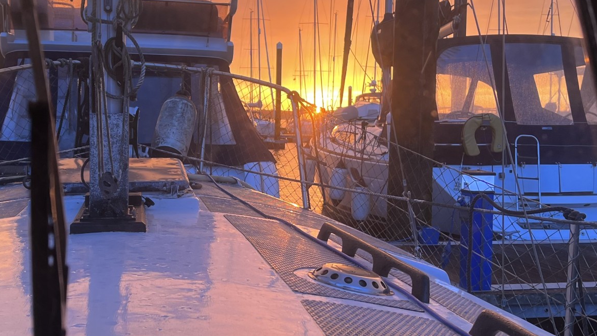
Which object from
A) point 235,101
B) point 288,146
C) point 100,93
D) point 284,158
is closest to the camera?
point 100,93

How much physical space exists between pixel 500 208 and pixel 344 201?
534cm

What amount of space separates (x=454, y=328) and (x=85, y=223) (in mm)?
1683

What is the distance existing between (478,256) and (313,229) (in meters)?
2.28

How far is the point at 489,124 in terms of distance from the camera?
25.9 ft

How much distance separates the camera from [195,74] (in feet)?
20.0

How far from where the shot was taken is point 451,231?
22.0ft

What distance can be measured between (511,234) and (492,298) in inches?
29.7

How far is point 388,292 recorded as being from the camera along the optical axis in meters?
2.39

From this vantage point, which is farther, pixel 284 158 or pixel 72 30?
pixel 284 158

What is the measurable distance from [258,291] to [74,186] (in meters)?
1.96

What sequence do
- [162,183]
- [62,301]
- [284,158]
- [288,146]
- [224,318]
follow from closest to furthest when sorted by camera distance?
[62,301] < [224,318] < [162,183] < [284,158] < [288,146]

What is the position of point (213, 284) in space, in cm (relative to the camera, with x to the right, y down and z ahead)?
(-30, 41, 208)

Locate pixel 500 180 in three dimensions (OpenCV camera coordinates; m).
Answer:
(2.30, 0.15, 7.00)

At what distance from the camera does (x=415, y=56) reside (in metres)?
6.80

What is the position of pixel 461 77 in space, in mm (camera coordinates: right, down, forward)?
(2449, -1364, 9194)

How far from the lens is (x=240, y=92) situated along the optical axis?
6.94 m

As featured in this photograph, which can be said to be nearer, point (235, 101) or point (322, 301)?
point (322, 301)

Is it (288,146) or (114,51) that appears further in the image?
(288,146)

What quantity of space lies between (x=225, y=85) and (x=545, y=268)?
3592mm

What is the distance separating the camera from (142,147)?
5.53 meters

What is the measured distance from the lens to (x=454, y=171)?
674cm

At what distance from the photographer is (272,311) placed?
1.90 m
